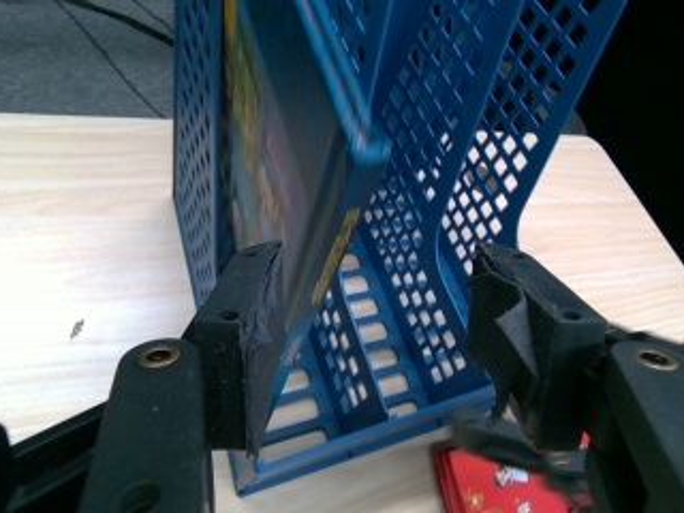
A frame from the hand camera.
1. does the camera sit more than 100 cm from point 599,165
Nope.
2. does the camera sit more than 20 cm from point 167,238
Yep.
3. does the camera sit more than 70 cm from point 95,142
Nope.
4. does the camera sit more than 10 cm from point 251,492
Yep.
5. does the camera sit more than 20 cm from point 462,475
Yep.
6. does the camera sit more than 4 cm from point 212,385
Yep.
